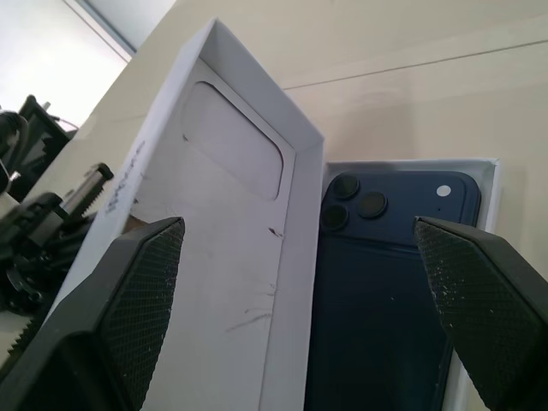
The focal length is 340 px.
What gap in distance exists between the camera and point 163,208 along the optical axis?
0.13m

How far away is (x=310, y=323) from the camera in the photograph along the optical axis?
0.513ft

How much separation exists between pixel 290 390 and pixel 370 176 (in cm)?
11.1

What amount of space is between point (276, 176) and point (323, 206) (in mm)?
32

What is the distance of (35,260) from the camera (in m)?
0.16

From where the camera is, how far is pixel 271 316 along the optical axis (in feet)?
0.54

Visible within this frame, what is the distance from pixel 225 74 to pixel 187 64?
3.6 cm

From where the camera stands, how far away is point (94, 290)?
0.202ft

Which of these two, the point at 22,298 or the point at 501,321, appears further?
the point at 22,298

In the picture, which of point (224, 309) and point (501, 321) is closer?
point (501, 321)

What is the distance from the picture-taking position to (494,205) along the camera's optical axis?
0.491ft

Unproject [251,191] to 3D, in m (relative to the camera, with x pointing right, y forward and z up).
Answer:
(-0.010, 0.176, 0.007)

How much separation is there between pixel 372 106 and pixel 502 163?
0.349ft

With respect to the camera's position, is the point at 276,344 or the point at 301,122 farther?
the point at 301,122

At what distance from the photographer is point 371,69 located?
0.866ft

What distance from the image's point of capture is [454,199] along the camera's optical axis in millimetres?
150

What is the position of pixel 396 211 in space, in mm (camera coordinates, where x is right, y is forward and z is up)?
(61, 164, -3)

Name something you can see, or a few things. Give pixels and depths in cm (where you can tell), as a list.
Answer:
- shallow white cardboard box [485,172]: 16.0 cm
- slim dark blue phone [384,282]
